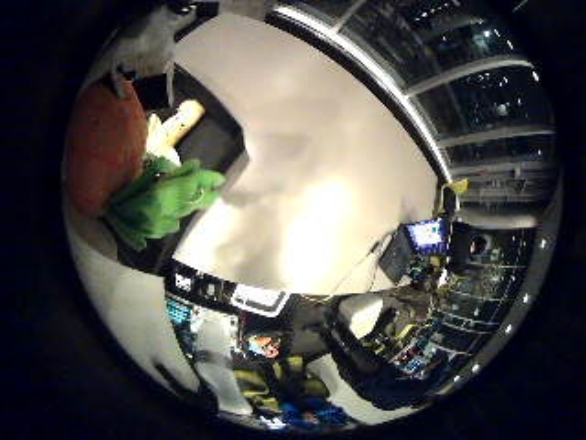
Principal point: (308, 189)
What is the true 3D distance from pixel (334, 226) to pixel (248, 110) (centimetres)? Just the number.
=> 47.3
What is the depth value of pixel (282, 77) (centimetres)? Just the number.
=> 41.0
Would you say pixel (314, 191) sits under 80 cm away from the camera? Answer yes or no.
=> Yes
How far does the camera sit from pixel (334, 226) (centimetres)? Just the number.
=> 47.2
What distance is there between pixel (314, 191) and pixel (376, 88) (centimetres)? Just the number.
=> 217.6
Pixel (392, 131) or pixel (248, 110), farther from camera?
=> pixel (392, 131)
Could you estimate how far pixel (244, 193) is from the camera (centimetres)? Just the number.
=> 35.8
